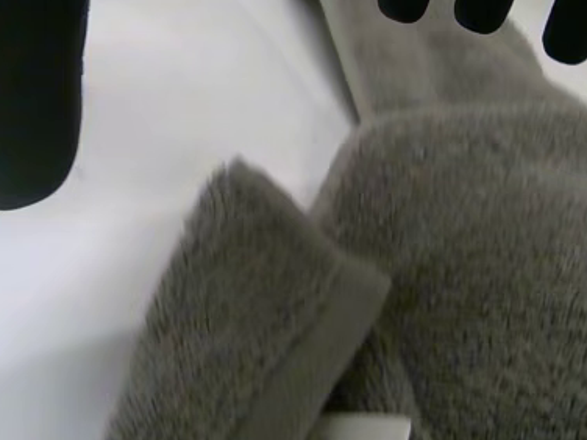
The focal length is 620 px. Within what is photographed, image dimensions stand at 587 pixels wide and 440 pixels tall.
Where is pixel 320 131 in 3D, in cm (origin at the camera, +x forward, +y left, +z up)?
(31.1, -1.4, 4.5)

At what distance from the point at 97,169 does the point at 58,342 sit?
0.248ft

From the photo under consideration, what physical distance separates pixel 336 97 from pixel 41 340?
205 millimetres

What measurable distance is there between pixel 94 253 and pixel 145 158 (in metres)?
0.054

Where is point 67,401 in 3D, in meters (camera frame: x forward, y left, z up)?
(0.182, 0.063, -0.051)

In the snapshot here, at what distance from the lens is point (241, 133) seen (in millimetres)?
287

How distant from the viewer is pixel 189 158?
264mm

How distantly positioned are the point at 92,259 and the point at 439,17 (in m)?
0.258

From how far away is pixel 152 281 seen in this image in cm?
21.5

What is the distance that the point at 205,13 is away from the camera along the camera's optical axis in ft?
1.136

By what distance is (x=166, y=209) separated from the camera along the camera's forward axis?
0.240m

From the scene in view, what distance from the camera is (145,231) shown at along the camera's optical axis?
0.230m

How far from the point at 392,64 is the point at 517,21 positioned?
0.293 metres

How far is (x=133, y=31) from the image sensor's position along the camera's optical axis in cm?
31.0

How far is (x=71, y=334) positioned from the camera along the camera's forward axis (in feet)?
0.639

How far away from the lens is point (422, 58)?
1.105ft

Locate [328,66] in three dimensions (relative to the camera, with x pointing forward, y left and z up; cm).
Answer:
(35.6, -2.1, 9.1)
